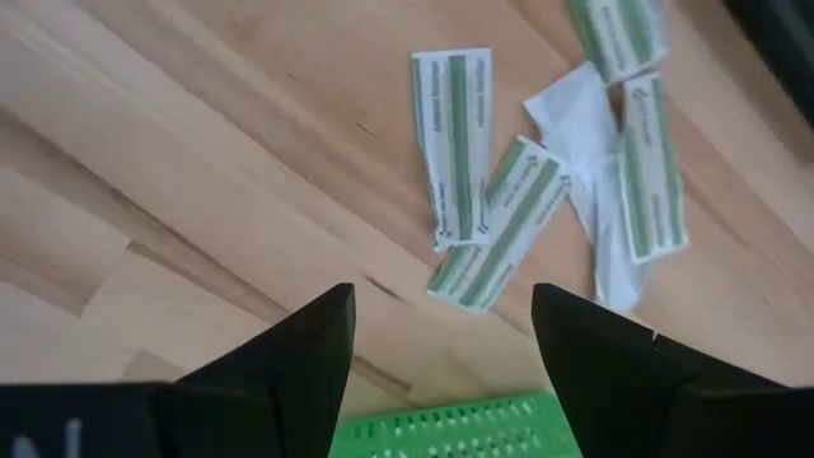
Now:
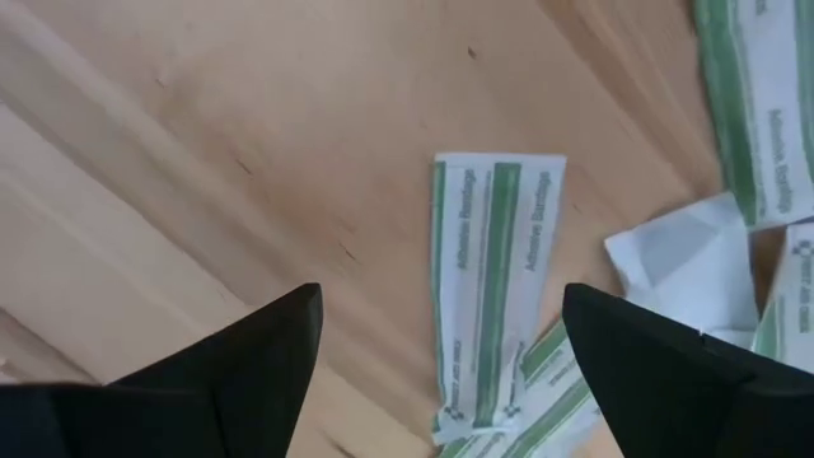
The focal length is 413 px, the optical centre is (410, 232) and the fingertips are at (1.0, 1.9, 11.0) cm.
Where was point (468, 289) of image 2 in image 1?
[443, 146]
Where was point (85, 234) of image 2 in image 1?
[189, 137]
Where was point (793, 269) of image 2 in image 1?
[634, 106]
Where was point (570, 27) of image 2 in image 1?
out of view
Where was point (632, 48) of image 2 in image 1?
out of view
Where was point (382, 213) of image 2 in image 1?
[383, 98]
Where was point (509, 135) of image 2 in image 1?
[455, 38]
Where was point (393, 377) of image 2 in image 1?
[403, 217]
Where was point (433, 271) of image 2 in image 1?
[419, 136]
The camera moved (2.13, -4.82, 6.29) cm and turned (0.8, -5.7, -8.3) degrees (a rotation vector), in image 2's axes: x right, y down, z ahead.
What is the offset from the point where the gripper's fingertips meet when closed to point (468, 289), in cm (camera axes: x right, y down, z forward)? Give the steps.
In image 1: (443, 146)
Lens distortion: small
With the camera's turn undone = (443, 146) rotated by (-0.8, 5.7, 8.3) degrees = (496, 160)
Shift in y = 160 - 289 = -129 px
Pixels from centre = 160 - 232 = -72 px
Depth = (focal length × move down - pixels from centre × move ahead) / shift = (413 × (-4.82) - (-72) × 6.29) / (-129) = (-1990.66 - (-452.88)) / (-129) = -1537.78 / (-129) = 11.9 cm
Right of the camera = (x - centre x) × depth / focal length = (468 - 410) × 11.9 / 413 = 1.7 cm
Down from the camera = (y - centre y) × depth / focal length = (289 - 232) × 11.9 / 413 = 1.6 cm
Offset = (right, down, depth) - fingertips = (1.7, 1.6, 11.9) - (1.0, 1.9, 11.0) = (0.7, -0.3, 0.9) cm
Between the fingers? maybe
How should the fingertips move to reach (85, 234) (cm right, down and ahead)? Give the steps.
In image 1: (189, 137)
Lens distortion: small
With the camera's turn undone = (189, 137) rotated by (-0.8, 5.7, 8.3) degrees = (254, 121)
Shift in x = 254 - 85 = 169 px
Pixels from centre = 254 - 410 = -156 px
Depth = (focal length × move right - pixels from centre × move ahead) / shift = (413 × 2.13 - (-156) × 6.29) / 169 = (879.69 - (-981.24)) / 169 = 1860.93 / 169 = 11.0 cm
Right of the camera ≈ -8.8 cm
Down from the camera ≈ 0.1 cm
Offset = (right, down, depth) - fingertips = (-8.8, 0.1, 11.0) - (1.0, 1.9, 11.0) = (-9.8, -1.8, 0.0) cm
Between the fingers? no
